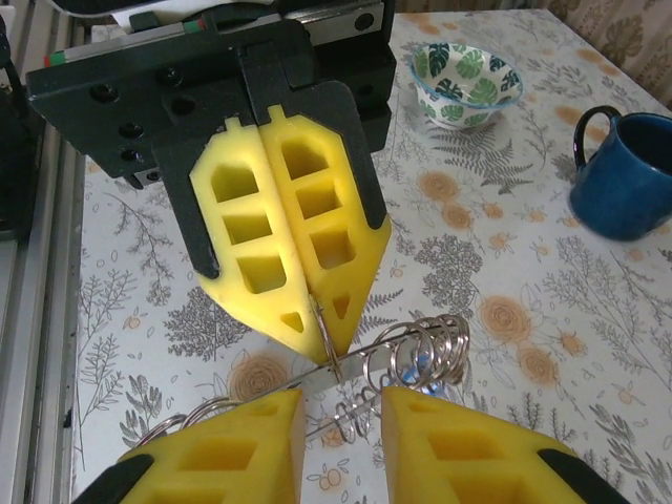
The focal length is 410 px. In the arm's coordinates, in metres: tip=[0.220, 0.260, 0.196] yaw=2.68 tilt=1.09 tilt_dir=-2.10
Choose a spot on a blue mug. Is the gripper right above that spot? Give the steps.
Blue mug: pixel (622, 191)
Spot straight below the gripper: (303, 501)
Error right in the image ≈ 0.260 m
Error up in the image ≈ 0.221 m
Image right, in the arm's axes = (cos(yaw), sin(yaw)) = (cos(2.68), sin(2.68)) = (-0.895, 0.445)
Image up, in the arm's axes = (-sin(yaw), cos(yaw)) = (-0.445, -0.895)
Move = error right * image right + error up * image up = 0.260 * (-0.895, 0.445) + 0.221 * (-0.445, -0.895) = (-0.331, -0.082) m
Goal = tip + move = (0.220, 0.260) + (-0.331, -0.082) = (-0.111, 0.178) m
Length of the move = sqrt((-0.331)^2 + (-0.082)^2) = 0.341 m
Lined up (within 0.02 m)? 0.341 >= 0.02, so no
